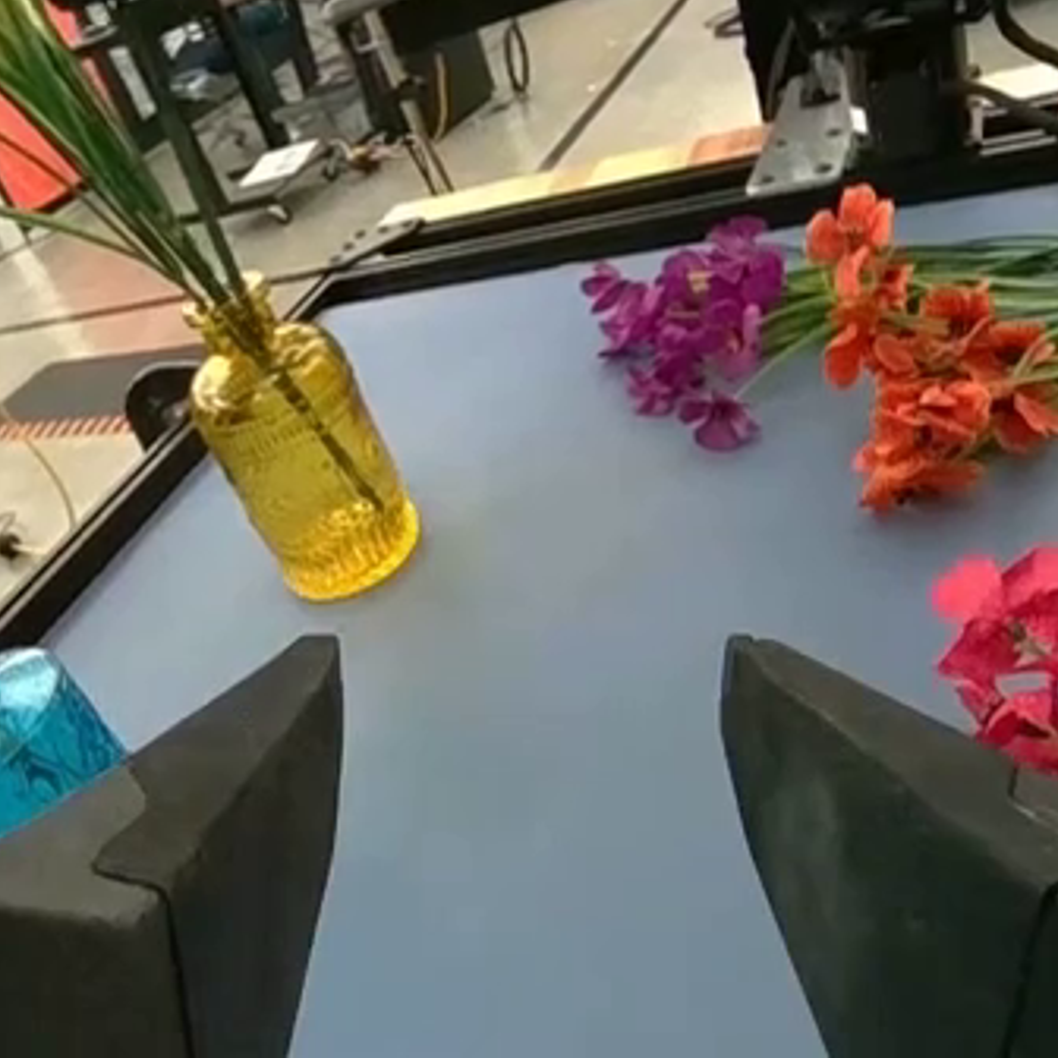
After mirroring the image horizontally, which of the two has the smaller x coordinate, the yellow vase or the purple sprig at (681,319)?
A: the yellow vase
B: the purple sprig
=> B
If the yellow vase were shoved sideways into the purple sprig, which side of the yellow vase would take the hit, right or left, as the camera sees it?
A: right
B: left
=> A
